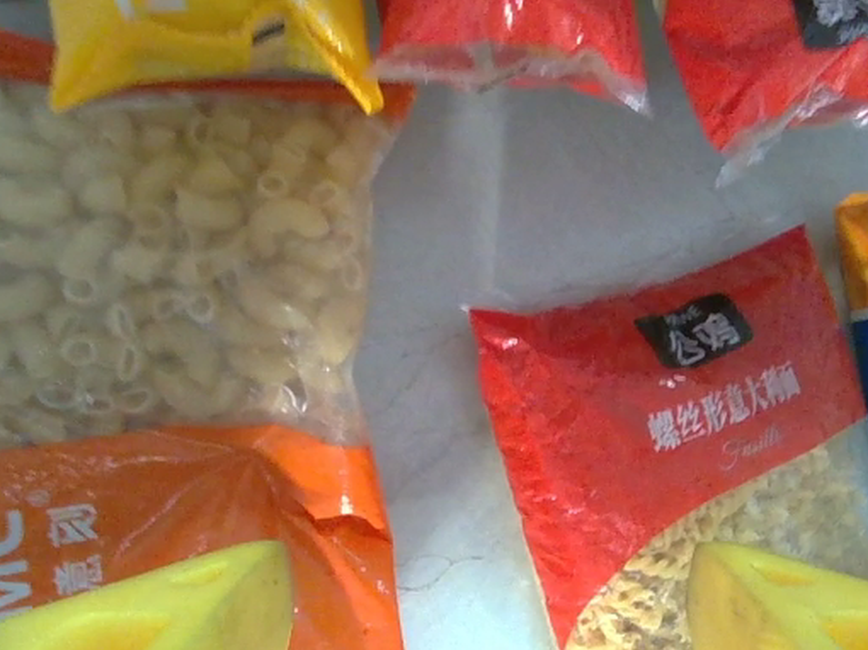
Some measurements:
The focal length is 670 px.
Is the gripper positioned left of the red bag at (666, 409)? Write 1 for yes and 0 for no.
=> 1
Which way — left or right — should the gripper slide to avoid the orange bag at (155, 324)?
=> right
